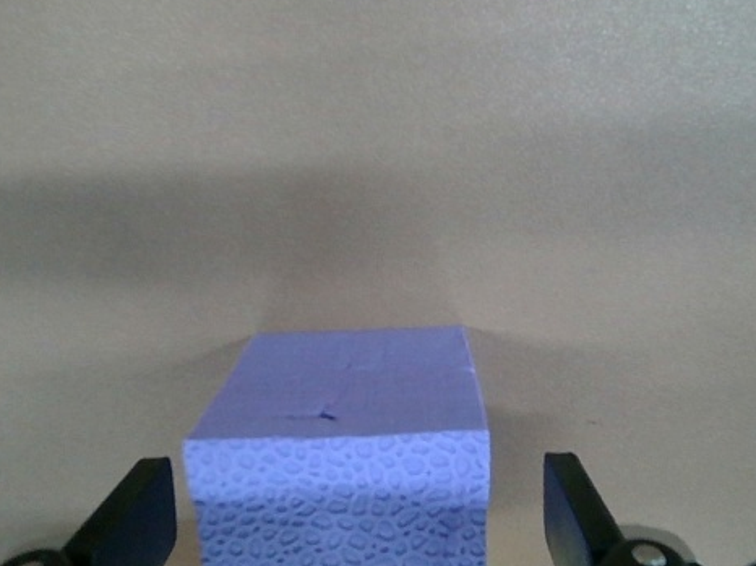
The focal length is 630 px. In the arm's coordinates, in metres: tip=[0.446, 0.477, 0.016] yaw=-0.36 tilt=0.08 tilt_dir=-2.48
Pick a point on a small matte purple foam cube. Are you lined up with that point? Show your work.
Small matte purple foam cube: pixel (338, 458)
Where the gripper would land: (360, 466)
Offset right in the image ≈ 0.001 m
Offset up in the image ≈ 0.027 m
Image right, in the arm's axes = (cos(yaw), sin(yaw)) = (cos(-0.36), sin(-0.36)) = (0.936, -0.352)
Image up, in the arm's axes = (-sin(yaw), cos(yaw)) = (0.352, 0.936)
Move = offset right * image right + offset up * image up = 0.001 * (0.936, -0.352) + 0.027 * (0.352, 0.936) = (0.010, 0.025) m
Goal = tip + move = (0.446, 0.477) + (0.010, 0.025) = (0.456, 0.502) m
Distance to move = sqrt(0.010^2 + 0.025^2) = 0.027 m
Lined up (within 0.02 m)? 0.027 >= 0.02, so no
